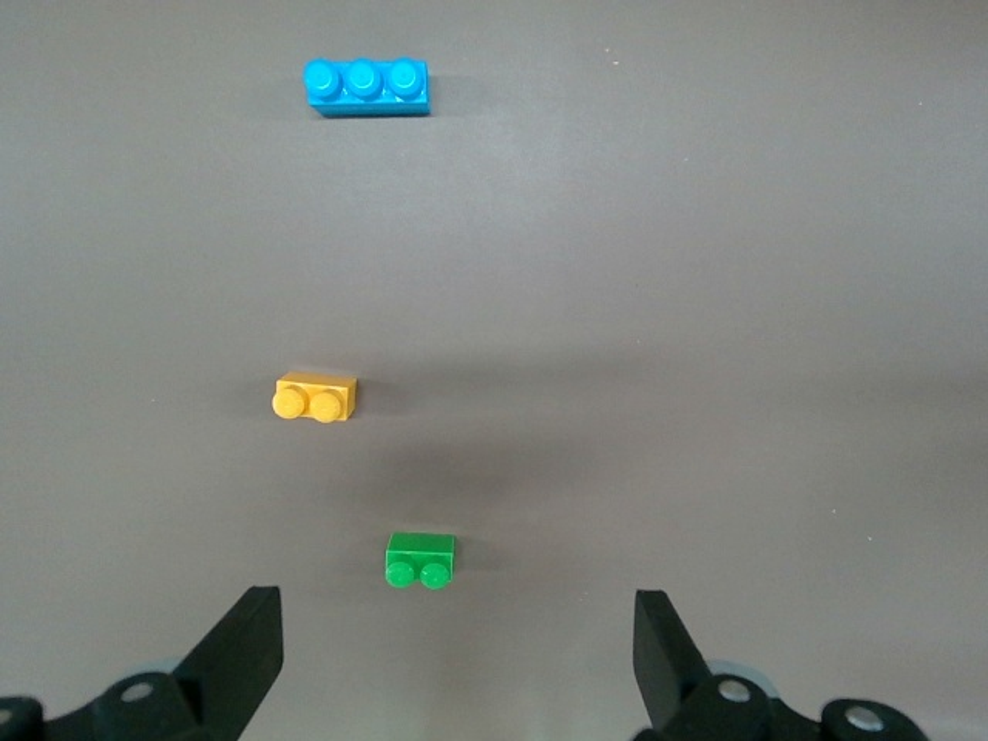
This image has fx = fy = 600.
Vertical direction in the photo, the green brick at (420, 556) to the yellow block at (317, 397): up.
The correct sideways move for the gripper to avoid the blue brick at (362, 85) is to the right.
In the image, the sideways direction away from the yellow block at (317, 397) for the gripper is right.
